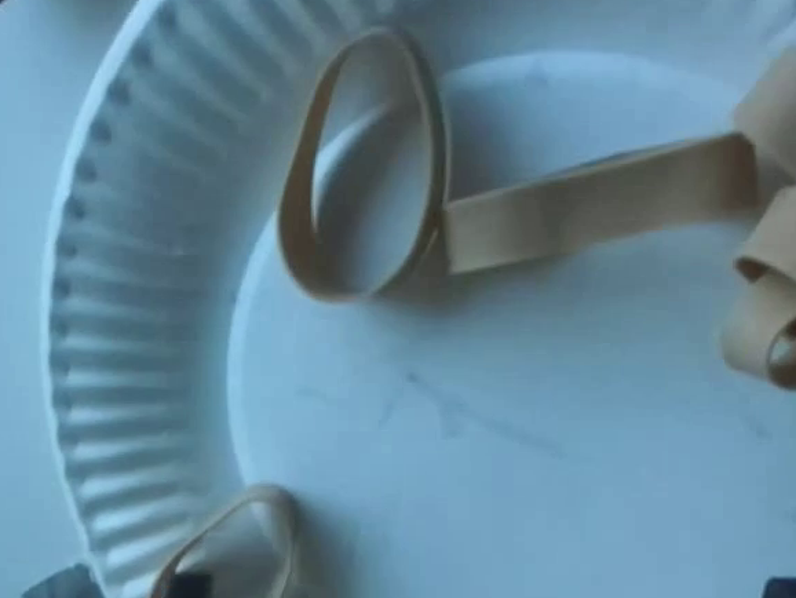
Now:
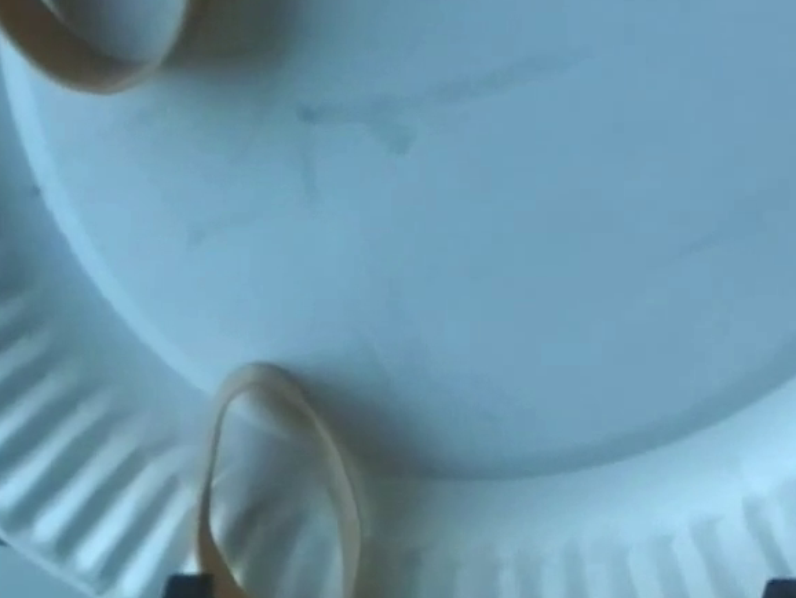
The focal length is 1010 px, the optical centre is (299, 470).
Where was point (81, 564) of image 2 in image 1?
out of view
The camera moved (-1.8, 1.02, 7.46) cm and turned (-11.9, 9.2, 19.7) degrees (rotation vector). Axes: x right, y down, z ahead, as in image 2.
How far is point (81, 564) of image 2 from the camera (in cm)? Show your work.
In image 1: out of view, so can't triangulate
Estimated depth ≈ 18.0 cm
